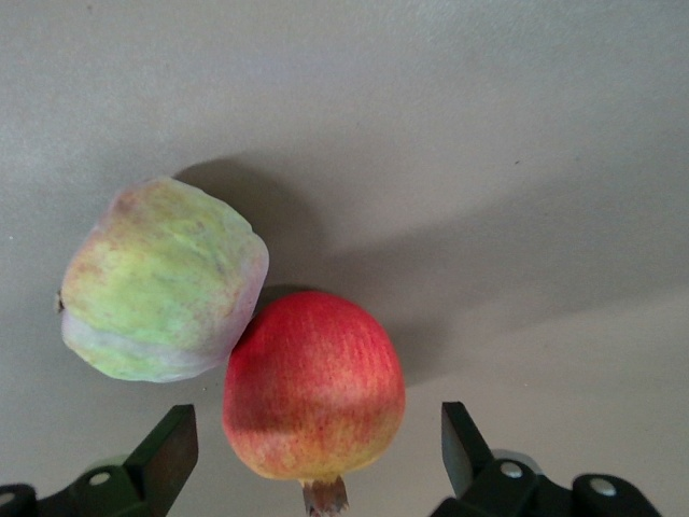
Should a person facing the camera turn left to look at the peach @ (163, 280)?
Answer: no
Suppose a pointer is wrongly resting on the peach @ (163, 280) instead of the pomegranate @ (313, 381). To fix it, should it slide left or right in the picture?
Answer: right
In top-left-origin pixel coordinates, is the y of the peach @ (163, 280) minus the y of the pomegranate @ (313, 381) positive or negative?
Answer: negative
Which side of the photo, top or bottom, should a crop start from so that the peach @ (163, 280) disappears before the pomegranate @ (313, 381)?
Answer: top
